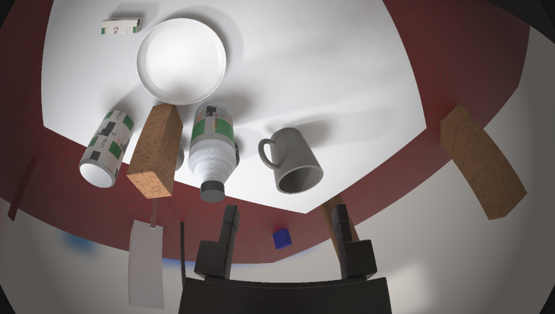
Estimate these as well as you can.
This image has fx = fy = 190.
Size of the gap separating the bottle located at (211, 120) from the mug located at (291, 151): 4.8 centimetres
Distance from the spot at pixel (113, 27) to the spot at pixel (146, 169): 19.6 centimetres
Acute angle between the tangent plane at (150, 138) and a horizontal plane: 90 degrees
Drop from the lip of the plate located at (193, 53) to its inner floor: 1.2 centimetres
